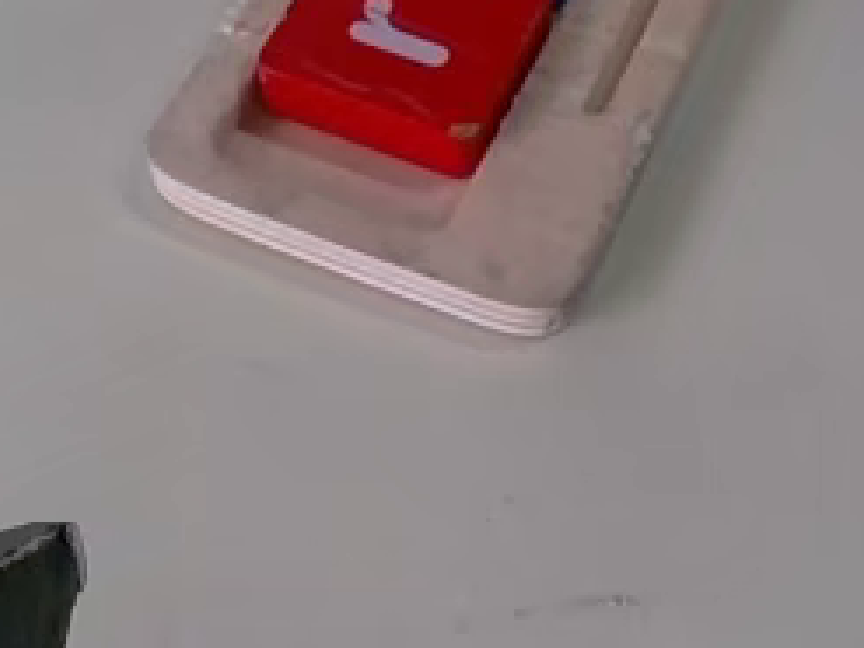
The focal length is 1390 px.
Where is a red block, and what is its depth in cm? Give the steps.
Position in the image: (404, 54)
Edges: (296, 1), (520, 81)
Span in pixels = sqrt((520 - 296)^2 + (81 - 1)^2) = 238 px
Physical span ≈ 3.2 cm
Depth = focal length * physical span / span in pixels = 1390 * 3.2 / 238 = 18.7 cm
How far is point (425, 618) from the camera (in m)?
0.164
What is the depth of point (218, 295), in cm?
18.0
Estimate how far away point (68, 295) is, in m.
0.178
